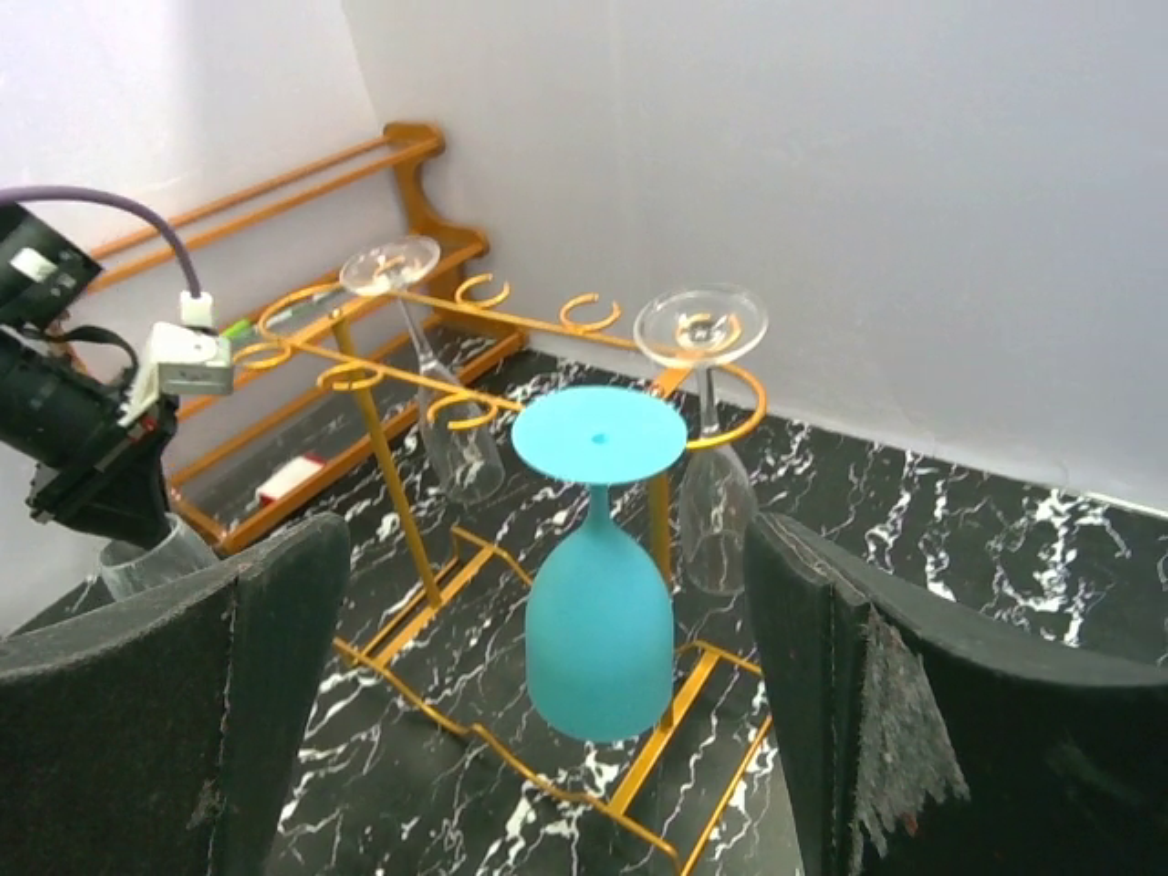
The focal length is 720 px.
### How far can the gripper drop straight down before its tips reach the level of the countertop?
about 42.9 centimetres

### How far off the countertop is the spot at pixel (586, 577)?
about 27.3 centimetres

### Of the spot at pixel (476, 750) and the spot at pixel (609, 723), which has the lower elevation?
the spot at pixel (476, 750)

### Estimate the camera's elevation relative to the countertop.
about 53.6 centimetres

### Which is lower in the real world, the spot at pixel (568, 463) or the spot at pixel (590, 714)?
the spot at pixel (590, 714)

